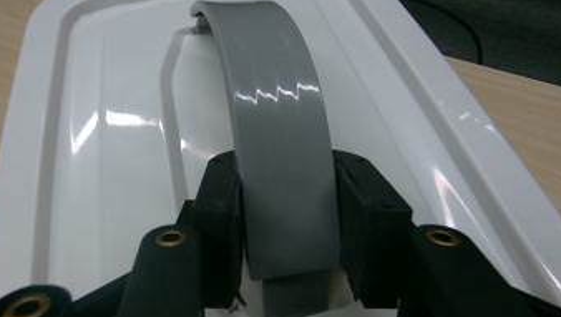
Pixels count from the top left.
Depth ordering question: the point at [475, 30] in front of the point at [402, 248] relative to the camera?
Nope
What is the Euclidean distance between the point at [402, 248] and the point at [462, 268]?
1.5 centimeters
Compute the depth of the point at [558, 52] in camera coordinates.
127.9 centimeters
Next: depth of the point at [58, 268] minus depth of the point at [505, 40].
-115.2 centimeters
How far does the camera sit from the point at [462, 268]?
6.4 centimeters
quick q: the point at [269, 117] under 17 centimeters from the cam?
Yep
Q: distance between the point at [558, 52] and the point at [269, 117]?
155.1 centimeters
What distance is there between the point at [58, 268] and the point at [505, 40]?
152.1 centimeters
